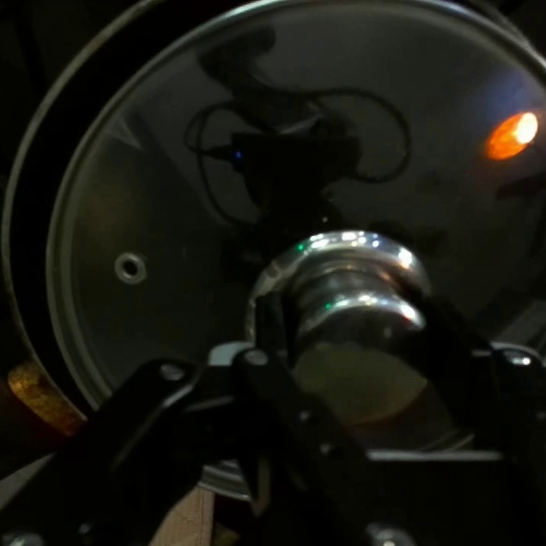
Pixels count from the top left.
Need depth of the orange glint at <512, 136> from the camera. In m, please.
0.177 metres
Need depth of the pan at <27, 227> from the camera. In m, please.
0.179 metres
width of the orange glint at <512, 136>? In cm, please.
1.2 centimetres
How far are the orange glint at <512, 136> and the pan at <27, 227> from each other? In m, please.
0.158 metres
